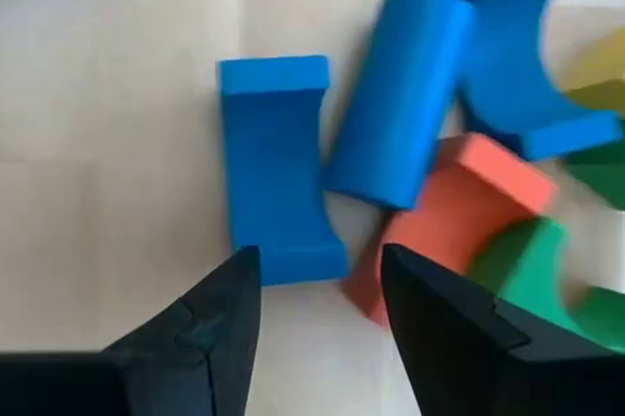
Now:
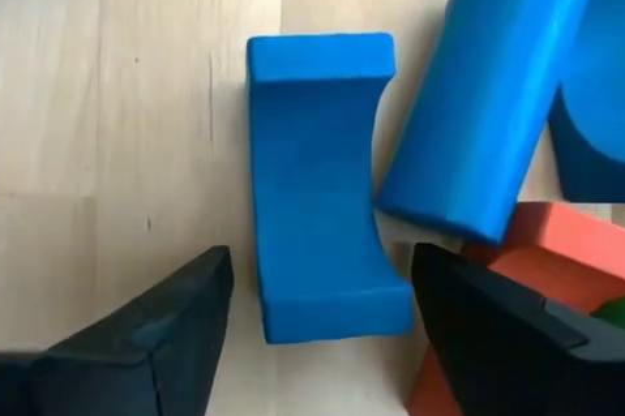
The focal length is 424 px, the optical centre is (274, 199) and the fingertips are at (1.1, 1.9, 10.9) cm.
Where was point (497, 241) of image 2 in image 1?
[410, 206]
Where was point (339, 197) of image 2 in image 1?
[294, 178]
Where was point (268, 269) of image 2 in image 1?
[240, 233]
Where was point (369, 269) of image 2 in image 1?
[318, 232]
